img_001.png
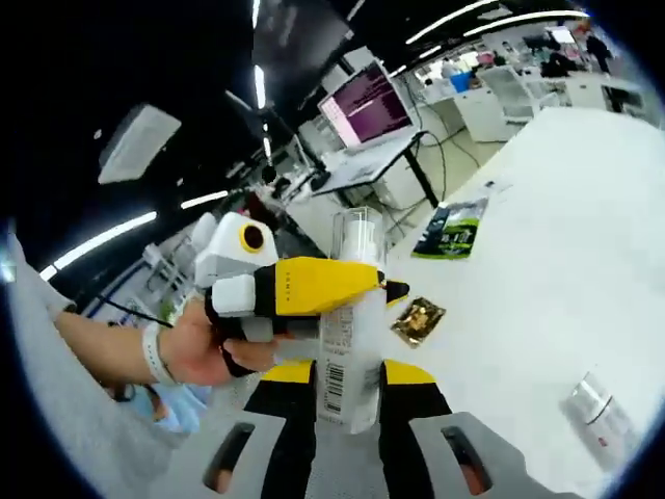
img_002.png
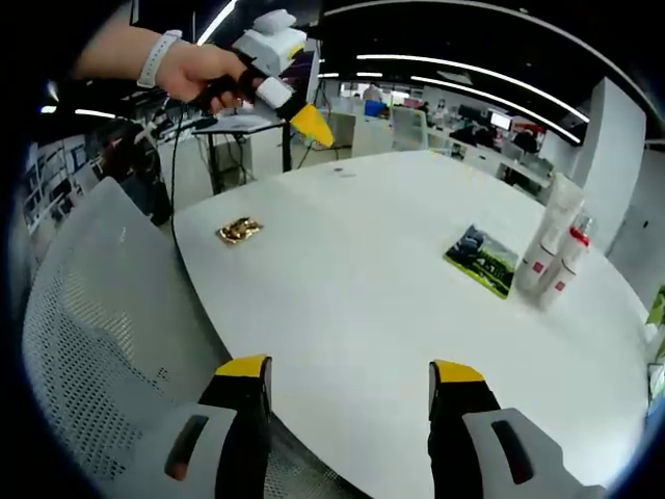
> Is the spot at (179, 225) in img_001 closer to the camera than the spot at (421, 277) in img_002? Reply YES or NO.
NO.
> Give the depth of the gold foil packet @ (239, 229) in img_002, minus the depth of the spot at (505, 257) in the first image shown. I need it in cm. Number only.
6.0
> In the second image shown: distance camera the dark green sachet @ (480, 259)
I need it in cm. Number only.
30.1
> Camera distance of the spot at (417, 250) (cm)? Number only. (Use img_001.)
37.0
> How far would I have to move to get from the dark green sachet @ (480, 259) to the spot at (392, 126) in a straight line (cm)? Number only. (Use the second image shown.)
201.2
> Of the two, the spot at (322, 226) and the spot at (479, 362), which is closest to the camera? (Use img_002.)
spot at (479, 362)
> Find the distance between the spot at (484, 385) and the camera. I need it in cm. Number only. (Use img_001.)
15.9
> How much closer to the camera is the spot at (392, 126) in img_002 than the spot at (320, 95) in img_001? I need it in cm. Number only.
213.6
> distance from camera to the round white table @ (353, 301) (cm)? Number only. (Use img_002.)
22.9
